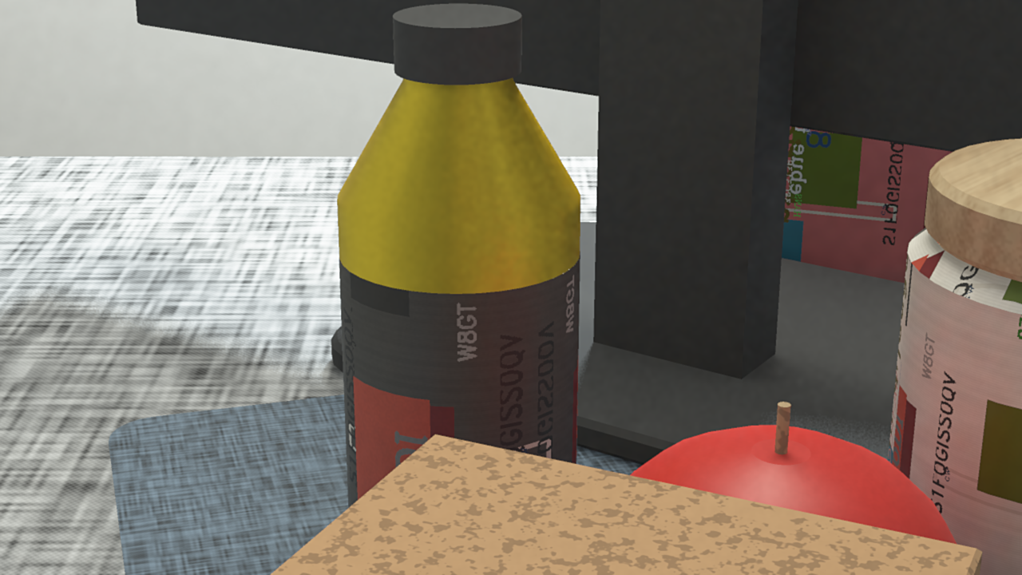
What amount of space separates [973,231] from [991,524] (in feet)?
0.21

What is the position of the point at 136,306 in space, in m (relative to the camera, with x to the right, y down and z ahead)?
(-0.140, 0.007, 0.595)

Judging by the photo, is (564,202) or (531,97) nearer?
(564,202)

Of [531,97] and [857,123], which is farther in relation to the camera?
[531,97]

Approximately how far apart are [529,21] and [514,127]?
18.4cm

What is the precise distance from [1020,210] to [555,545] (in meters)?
0.15

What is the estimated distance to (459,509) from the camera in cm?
24.5

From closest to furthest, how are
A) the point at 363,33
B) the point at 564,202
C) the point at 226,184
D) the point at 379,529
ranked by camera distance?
the point at 379,529 → the point at 564,202 → the point at 363,33 → the point at 226,184

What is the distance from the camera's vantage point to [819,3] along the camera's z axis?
0.48m

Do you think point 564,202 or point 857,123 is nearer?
point 564,202

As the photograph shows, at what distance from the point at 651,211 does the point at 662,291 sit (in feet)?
0.09

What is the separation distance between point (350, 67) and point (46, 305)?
9.605 feet

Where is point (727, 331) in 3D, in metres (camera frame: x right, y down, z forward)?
(0.069, 0.014, 0.503)

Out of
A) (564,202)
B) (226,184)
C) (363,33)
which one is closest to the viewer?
(564,202)

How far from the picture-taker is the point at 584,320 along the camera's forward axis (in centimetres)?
55.2

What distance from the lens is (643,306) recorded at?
1.701ft

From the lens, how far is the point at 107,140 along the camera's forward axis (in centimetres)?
347.7

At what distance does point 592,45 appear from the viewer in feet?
1.74

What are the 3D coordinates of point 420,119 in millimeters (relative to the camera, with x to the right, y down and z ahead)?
(-21, -38, 364)

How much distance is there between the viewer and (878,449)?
0.46 m

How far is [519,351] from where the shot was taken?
372 mm

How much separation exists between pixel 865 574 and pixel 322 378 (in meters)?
0.33

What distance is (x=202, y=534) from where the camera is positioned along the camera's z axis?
43.2 cm
